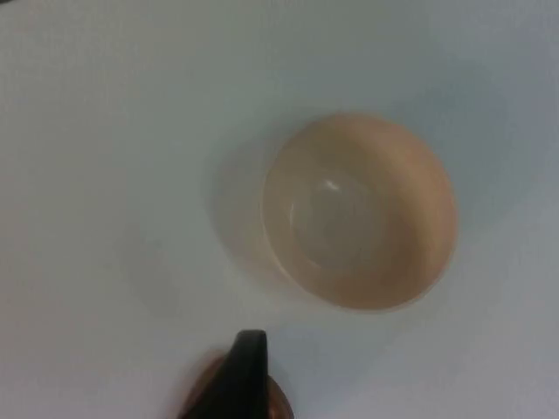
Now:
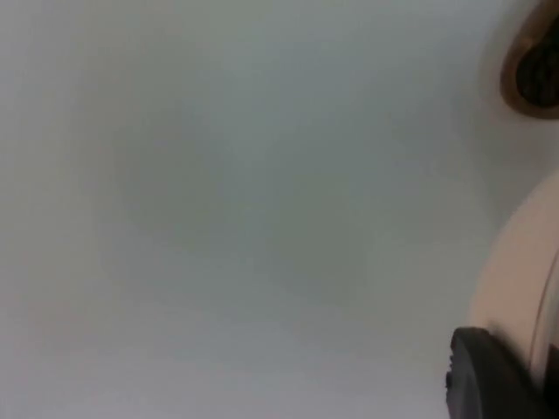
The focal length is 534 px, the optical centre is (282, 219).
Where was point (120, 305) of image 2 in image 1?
out of view
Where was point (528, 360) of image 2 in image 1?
on the gripper
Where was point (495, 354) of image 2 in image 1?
on the gripper
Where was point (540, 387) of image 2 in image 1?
on the gripper
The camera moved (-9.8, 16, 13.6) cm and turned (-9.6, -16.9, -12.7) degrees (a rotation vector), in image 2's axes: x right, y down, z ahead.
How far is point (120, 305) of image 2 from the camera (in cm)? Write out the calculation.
Same point in image 1: out of view, so can't triangulate
Depth ≈ 26.6 cm
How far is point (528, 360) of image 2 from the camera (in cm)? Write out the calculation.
Same point in image 1: it moves with the camera, so can't triangulate
Depth ≈ 10.2 cm
